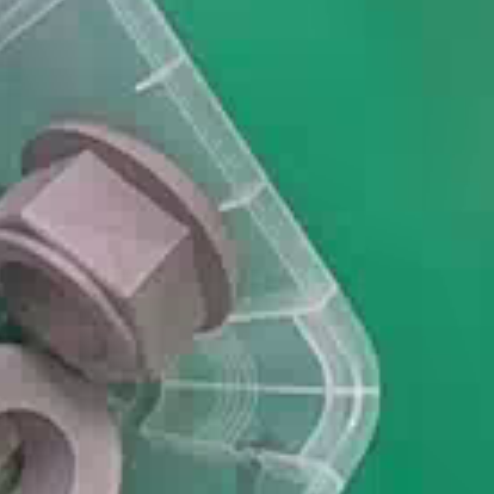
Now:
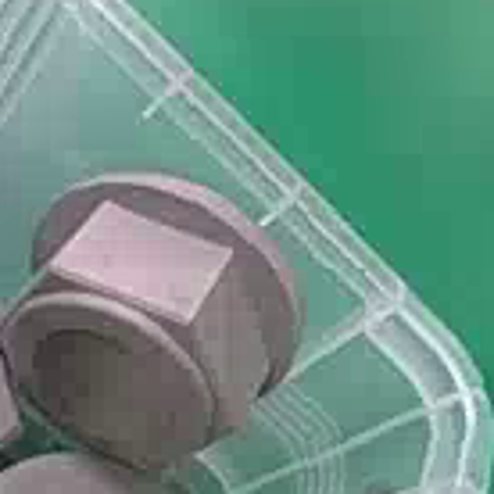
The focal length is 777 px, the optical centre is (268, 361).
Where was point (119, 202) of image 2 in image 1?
[98, 154]
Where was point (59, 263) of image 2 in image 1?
[27, 211]
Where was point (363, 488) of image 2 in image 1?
[259, 433]
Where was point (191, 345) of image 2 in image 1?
[126, 311]
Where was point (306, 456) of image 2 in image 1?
[228, 381]
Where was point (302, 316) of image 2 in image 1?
[241, 288]
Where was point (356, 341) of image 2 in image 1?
[284, 321]
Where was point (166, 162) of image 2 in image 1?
[149, 128]
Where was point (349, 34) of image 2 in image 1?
out of view
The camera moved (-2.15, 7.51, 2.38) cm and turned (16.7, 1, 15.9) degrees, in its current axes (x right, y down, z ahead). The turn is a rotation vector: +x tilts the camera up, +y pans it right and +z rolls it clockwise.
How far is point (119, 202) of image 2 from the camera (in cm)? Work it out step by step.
Same point in image 1: (98, 154)
Lens distortion: small
Without the rotation = (98, 154) rotated by (-16.7, -1, -15.9) degrees = (70, 437)
Disparity in y = 437 − 202 = 235 px
Pixels from centre = 437 − 361 = 76 px
Depth = (focal length × move down − pixels from centre × move ahead) / disparity = (777 × 7.51 − 76 × 2.38) / 235 = (5835.27 − 180.88) / 235 = 5654.39 / 235 = 24.1 cm
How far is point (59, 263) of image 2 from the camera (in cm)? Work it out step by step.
Same point in image 1: (27, 211)
Lens distortion: small
Without the rotation = (27, 211) rotated by (-16.7, -1, -15.9) degrees = (12, 511)
Disparity in y = 511 − 263 = 248 px
Pixels from centre = 511 − 361 = 150 px
Depth = (focal length × move down − pixels from centre × move ahead) / disparity = (777 × 7.51 − 150 × 2.38) / 248 = (5835.27 − 357) / 248 = 5478.27 / 248 = 22.1 cm
